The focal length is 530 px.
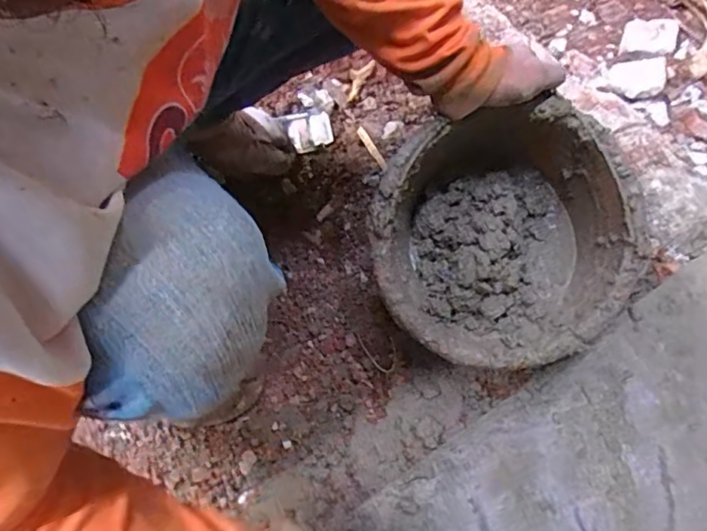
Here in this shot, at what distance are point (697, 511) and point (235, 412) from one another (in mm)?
473

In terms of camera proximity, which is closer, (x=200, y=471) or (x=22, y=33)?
(x=22, y=33)

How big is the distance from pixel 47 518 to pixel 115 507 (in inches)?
1.66

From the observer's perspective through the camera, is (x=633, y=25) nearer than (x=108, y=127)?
No

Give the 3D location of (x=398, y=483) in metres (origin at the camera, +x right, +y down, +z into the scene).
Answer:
(0.046, 0.224, 0.548)

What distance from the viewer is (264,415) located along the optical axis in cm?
59.6

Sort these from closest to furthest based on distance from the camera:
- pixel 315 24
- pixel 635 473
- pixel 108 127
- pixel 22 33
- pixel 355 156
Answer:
pixel 22 33 → pixel 108 127 → pixel 635 473 → pixel 315 24 → pixel 355 156

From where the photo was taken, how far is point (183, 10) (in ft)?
0.743

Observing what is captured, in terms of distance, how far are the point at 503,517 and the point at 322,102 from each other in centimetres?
59.2

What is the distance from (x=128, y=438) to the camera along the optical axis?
0.592 meters

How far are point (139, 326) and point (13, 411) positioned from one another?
5.9 centimetres

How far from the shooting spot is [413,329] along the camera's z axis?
0.519 meters

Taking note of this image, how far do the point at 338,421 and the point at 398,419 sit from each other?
0.067 metres

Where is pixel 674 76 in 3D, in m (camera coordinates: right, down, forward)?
(0.480, -0.282, 0.795)

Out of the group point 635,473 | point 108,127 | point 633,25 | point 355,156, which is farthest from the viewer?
point 633,25

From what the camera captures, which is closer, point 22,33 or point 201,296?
point 22,33

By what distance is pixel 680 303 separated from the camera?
0.606 metres

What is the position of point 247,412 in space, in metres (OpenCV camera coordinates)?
(-0.119, 0.166, 0.598)

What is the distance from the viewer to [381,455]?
1.872ft

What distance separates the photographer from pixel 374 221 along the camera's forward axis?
50.9cm

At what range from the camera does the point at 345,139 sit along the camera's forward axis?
77.3 cm

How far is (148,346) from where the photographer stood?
0.230 m

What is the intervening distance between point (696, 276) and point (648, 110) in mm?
283
